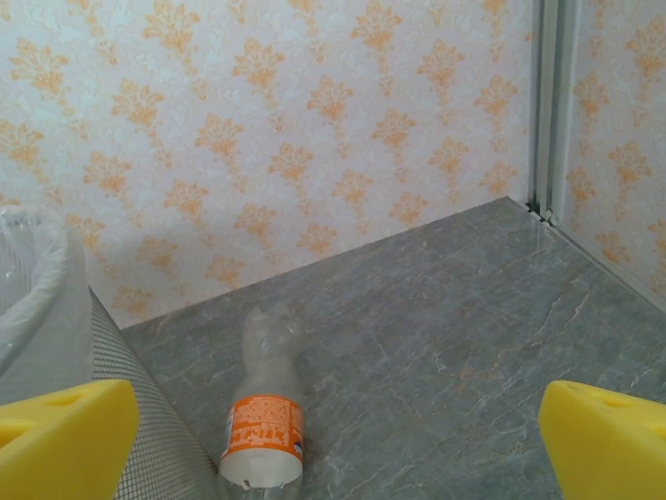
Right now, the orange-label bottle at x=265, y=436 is 276 millimeters from the gripper tips.
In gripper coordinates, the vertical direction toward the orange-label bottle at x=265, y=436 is down.
